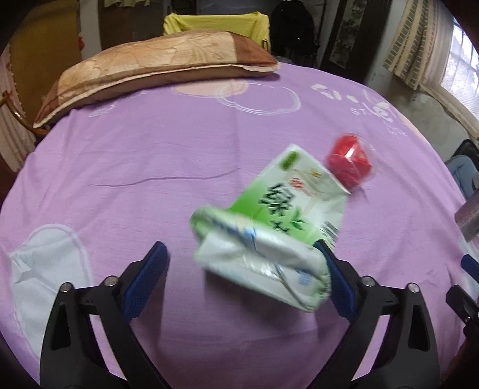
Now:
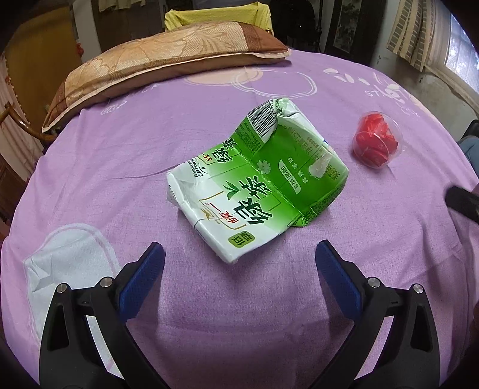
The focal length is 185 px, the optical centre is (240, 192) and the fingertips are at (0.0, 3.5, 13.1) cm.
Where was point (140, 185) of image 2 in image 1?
[114, 194]
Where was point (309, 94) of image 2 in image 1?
[291, 111]
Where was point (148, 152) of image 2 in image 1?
[125, 162]
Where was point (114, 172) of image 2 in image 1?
[93, 178]
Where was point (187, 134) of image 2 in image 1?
[163, 148]
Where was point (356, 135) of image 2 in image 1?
[328, 156]
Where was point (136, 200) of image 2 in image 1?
[110, 208]
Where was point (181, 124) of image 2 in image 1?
[160, 136]
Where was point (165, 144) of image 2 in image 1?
[142, 155]
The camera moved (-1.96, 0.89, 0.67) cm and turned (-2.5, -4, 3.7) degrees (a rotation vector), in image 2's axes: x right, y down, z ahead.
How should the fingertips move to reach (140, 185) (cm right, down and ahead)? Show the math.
Match in image 1: (114, 194)
Lens distortion: too large to triangulate
Depth by eye ~ 14.5 cm
Right of the camera ~ -8.8 cm
Down from the camera ~ -0.6 cm
From the fingertips = (right, down, depth) - fingertips = (-8.8, -0.6, 14.5) - (0.0, 3.5, 13.1) = (-8.8, -4.1, 1.4) cm
Between the fingers? no
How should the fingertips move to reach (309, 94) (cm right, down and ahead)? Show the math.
Match in image 1: (291, 111)
Lens distortion: too large to triangulate
Depth by eye ~ 24.4 cm
Right of the camera ~ 10.8 cm
Down from the camera ~ -15.2 cm
From the fingertips = (right, down, depth) - fingertips = (10.8, -15.2, 24.4) - (0.0, 3.5, 13.1) = (10.8, -18.7, 11.3) cm
Between the fingers? no
